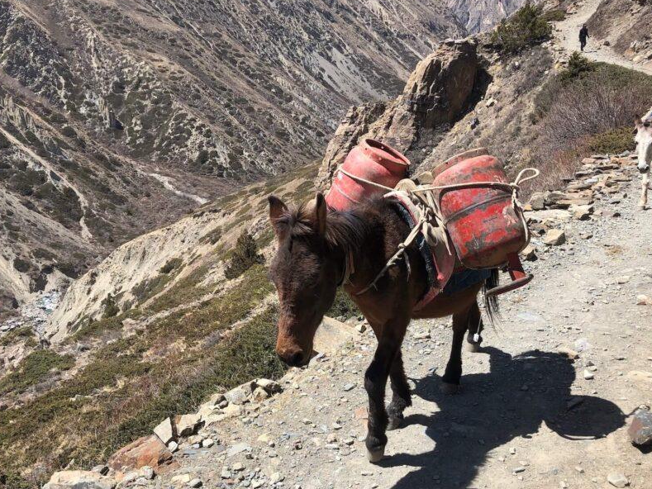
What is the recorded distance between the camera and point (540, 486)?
4.17 metres

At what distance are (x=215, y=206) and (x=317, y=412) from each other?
47.2 metres

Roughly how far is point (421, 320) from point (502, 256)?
3289 millimetres

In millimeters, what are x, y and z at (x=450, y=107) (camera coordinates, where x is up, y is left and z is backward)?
(8257, -7561, -30414)

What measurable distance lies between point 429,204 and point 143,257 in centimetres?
4356

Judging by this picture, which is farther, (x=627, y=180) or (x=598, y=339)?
(x=627, y=180)

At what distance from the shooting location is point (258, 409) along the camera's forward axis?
651 centimetres

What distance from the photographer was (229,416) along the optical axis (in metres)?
6.46

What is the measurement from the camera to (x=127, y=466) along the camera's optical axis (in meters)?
5.73

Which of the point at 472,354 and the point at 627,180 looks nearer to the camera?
the point at 472,354

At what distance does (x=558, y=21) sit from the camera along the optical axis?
4053 cm

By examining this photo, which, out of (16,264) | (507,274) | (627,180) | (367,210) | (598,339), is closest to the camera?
(367,210)

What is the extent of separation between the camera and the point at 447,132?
98.7 ft

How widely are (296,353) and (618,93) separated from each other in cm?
1983

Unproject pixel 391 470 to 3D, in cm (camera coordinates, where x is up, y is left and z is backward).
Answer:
(-224, -65, -480)

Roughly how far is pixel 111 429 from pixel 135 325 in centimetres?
1291

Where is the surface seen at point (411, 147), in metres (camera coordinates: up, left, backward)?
(5.86, -5.21, -30.31)

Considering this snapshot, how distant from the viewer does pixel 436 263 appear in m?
4.69

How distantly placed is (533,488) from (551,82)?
24259mm

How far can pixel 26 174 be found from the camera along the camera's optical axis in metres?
79.7

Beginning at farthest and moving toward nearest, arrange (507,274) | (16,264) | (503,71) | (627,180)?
(16,264) → (503,71) → (627,180) → (507,274)

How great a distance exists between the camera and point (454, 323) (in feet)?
19.7

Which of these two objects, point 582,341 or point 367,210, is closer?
point 367,210
